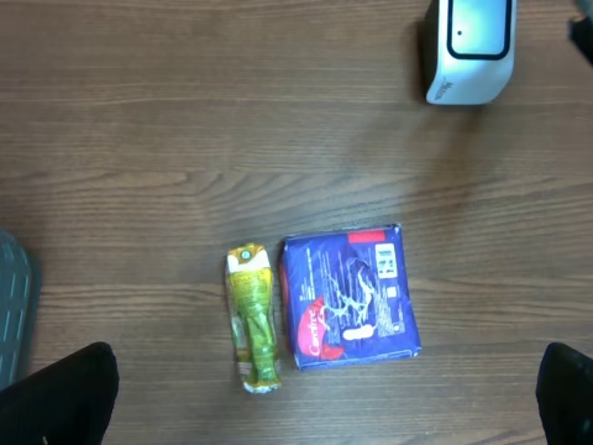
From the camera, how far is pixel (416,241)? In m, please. Maybe 0.450 m.
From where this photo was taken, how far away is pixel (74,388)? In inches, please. Roughly 3.3 in from the viewpoint.
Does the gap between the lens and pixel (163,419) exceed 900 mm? no
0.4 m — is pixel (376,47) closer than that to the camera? no
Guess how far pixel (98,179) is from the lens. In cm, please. The depth is 45.1 cm.
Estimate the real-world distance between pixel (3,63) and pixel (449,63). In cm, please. Close to 50.1 cm.
